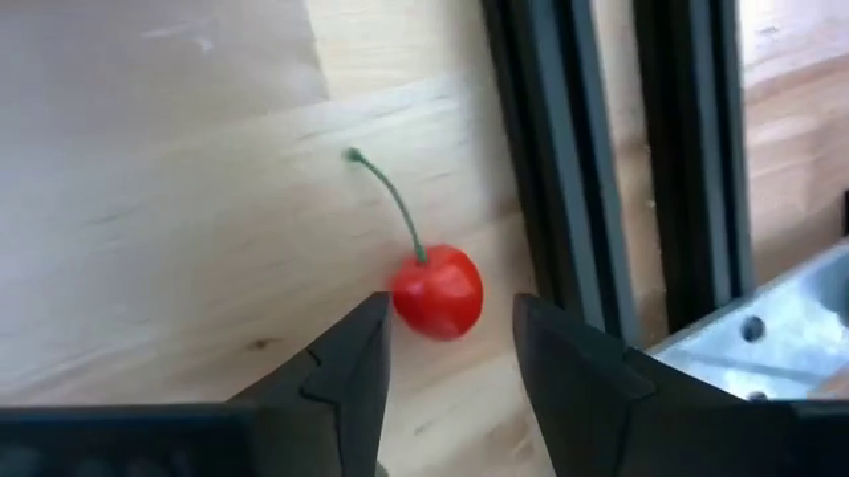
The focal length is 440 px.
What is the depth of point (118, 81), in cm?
9.4
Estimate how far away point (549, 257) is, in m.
0.13
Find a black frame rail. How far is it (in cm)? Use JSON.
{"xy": [540, 28], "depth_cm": 10.8}
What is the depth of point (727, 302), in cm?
14.8
